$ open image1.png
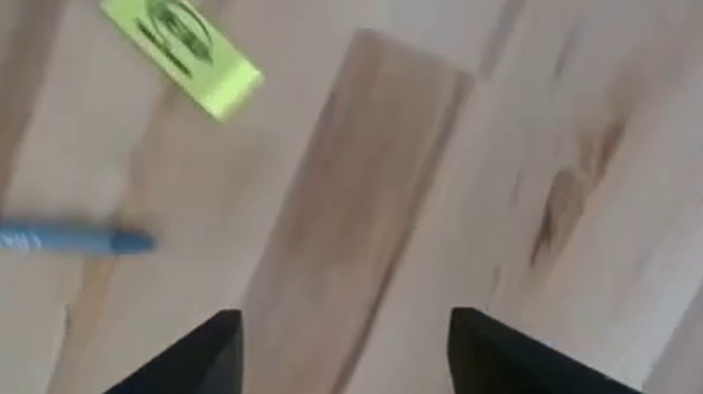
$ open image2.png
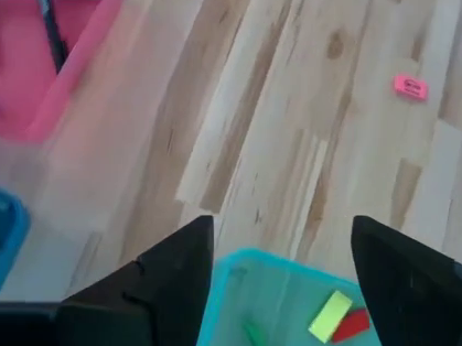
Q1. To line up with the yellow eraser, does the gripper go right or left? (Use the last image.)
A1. right

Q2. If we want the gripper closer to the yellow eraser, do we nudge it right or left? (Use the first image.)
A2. left

